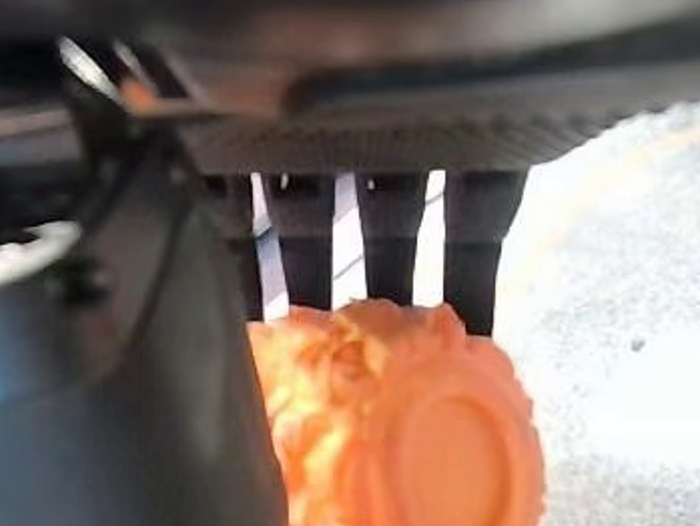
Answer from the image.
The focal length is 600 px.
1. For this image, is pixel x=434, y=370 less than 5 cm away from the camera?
No
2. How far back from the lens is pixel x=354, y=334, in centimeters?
11.2
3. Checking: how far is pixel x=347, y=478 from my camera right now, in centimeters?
9.6
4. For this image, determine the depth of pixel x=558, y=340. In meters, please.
0.193
